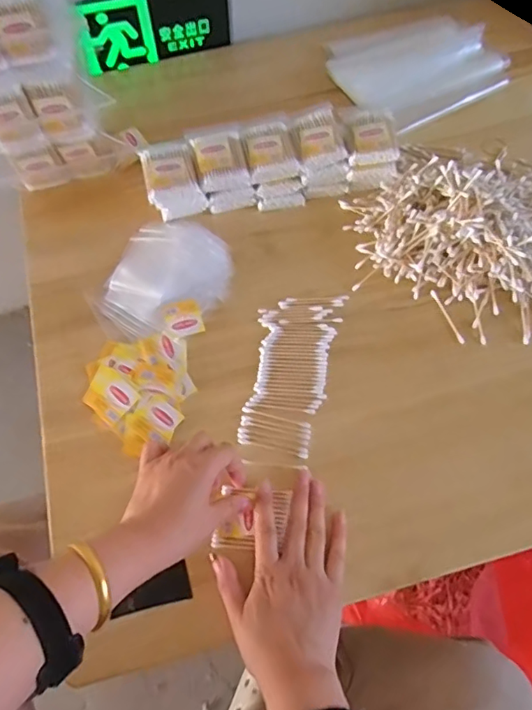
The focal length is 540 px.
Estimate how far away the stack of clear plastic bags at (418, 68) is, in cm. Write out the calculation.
Edge pixels: (345, 94), (505, 55)
Actual size ≈ 23.0 cm
Size in pixels = √((505 − 345)² + (94 − 55)²) = 165 px
Distance from the camera = focal length × actual size ÷ size in pixels = 540 × 23.0 ÷ 165 = 75.3 cm
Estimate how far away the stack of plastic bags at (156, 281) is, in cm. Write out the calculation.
Edge pixels: (104, 284), (230, 284)
Actual size ≈ 14.8 cm
Size in pixels = 230 − 104 = 126 px
Distance from the camera = focal length × actual size ÷ size in pixels = 540 × 14.8 ÷ 126 = 63.4 cm
